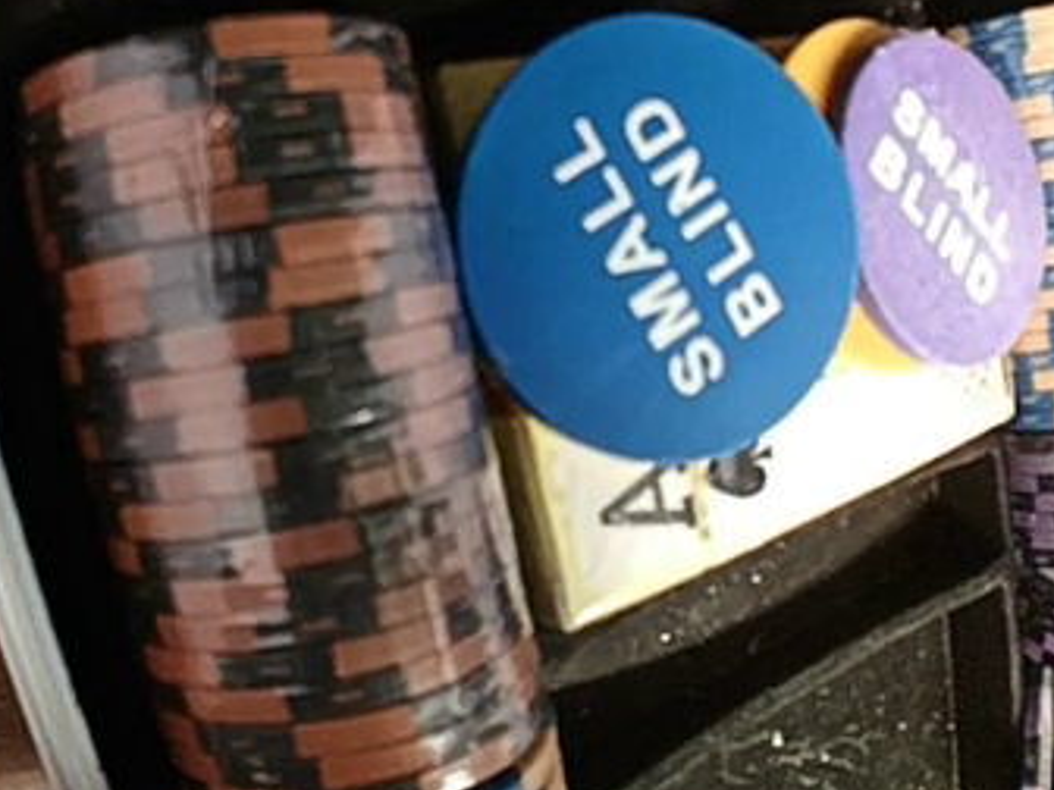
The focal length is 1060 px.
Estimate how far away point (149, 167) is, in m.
0.077
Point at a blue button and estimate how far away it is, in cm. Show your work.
Position in the image: (657, 211)
Edge pixels: (657, 17), (657, 459)
Span in the image = 459 − 17 = 442 px
True span ≈ 4.5 cm
Depth = focal length × true span / span in the image = 1060 × 4.5 / 442 = 10.8 cm
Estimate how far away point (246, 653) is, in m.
0.080
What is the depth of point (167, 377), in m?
0.078
